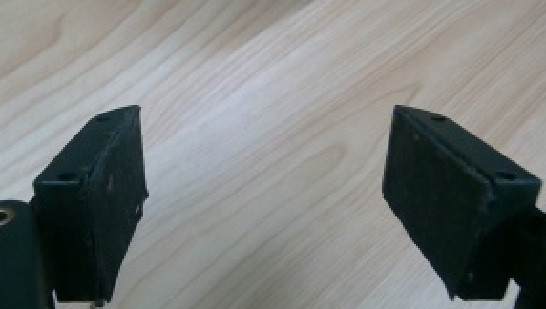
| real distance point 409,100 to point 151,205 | 0.118 m |
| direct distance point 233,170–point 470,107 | 0.108 m |
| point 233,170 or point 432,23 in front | point 233,170 |
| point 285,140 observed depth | 0.169 m |
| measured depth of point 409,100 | 0.186 m |
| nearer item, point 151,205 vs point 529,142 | point 151,205 |
